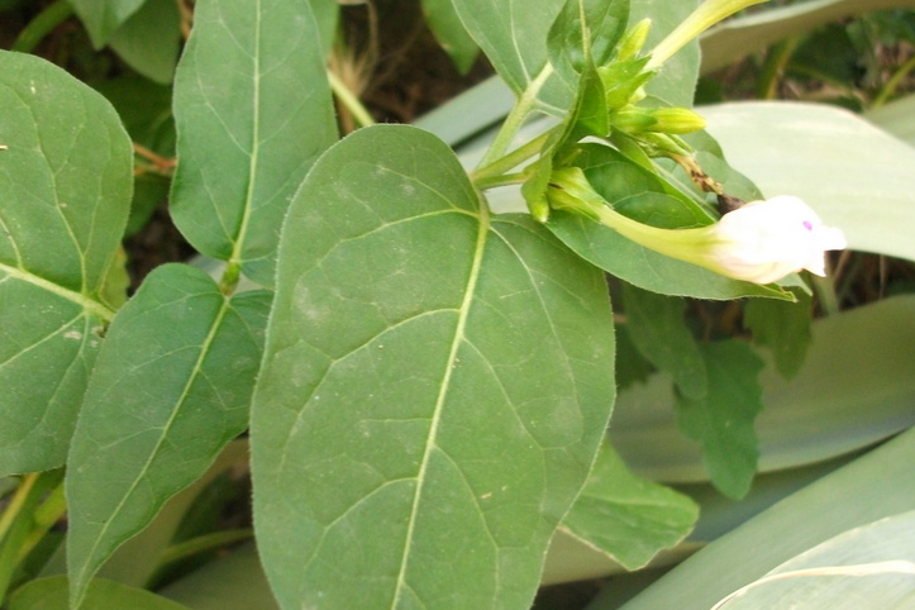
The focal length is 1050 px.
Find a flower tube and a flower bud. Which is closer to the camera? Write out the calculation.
Flower tube: at (723, 242), depth ~ 13.9 cm
Flower bud: at (723, 6), depth ~ 16.5 cm
Compare the depths: 13.9 < 16.5
Closer to the camera: flower tube
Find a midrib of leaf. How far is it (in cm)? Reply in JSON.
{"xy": [424, 465], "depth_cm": 14.8}
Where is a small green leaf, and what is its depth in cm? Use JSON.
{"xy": [248, 100], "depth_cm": 18.5}
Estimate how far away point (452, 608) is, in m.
0.144
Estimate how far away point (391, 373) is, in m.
0.149
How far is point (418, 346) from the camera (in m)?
0.152
